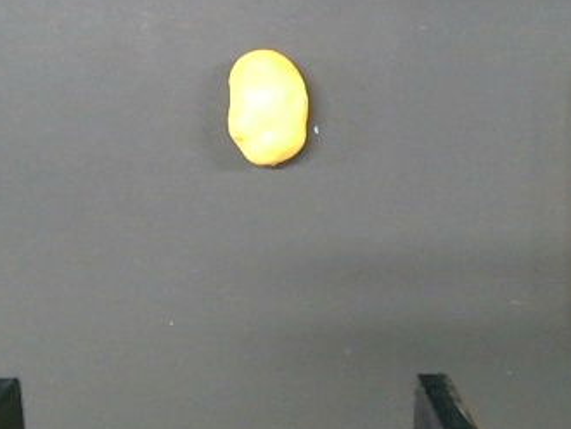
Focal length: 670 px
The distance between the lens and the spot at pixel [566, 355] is 61.6 centimetres.
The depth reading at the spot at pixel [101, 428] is 62.4 centimetres.
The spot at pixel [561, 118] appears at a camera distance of 57.8 centimetres.
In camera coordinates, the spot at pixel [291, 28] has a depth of 56.3 centimetres.
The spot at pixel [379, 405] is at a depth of 62.2 centimetres.
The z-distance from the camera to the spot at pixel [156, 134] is 57.7 centimetres.
